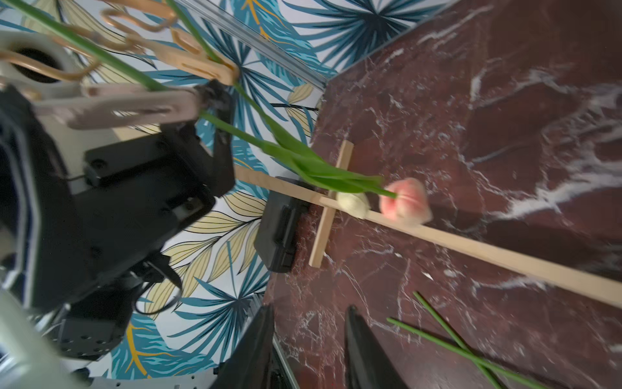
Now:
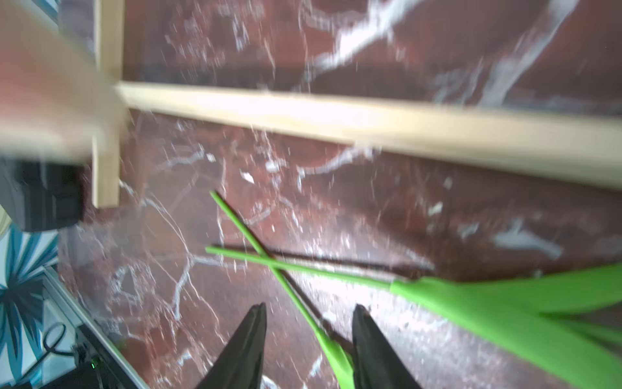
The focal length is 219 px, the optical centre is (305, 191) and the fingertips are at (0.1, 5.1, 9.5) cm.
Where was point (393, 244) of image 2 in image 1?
[570, 366]
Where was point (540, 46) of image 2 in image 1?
out of view
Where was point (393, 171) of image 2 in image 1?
[567, 305]
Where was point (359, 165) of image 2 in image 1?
[532, 291]
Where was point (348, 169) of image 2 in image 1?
[521, 292]
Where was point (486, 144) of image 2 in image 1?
out of view
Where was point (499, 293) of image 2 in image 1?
out of view
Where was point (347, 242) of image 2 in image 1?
[521, 351]
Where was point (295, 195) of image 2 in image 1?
[469, 299]
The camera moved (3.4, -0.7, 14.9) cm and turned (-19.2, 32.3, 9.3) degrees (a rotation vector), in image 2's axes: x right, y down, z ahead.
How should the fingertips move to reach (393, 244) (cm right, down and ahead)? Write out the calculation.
Same point in image 1: (570, 366)
Lens distortion: small, but non-square pixels can throw off triangulation
Estimated depth ≈ 13.8 cm
Right of the camera ≈ 5.6 cm
Down from the camera ≈ 3.1 cm
Offset = (right, down, depth) - fingertips = (5.6, 3.1, 13.8) - (0.1, 5.1, 9.5) = (5.5, -2.0, 4.3) cm
Between the fingers? no
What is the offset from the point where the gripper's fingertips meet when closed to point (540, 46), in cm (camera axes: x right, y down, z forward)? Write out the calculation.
Same point in image 1: out of view, so can't triangulate
Estimated depth ≈ 10.3 cm
Right of the camera ≈ 11.1 cm
Down from the camera ≈ -6.4 cm
Offset = (right, down, depth) - fingertips = (11.1, -6.4, 10.3) - (0.1, 5.1, 9.5) = (11.0, -11.5, 0.8) cm
Between the fingers? no
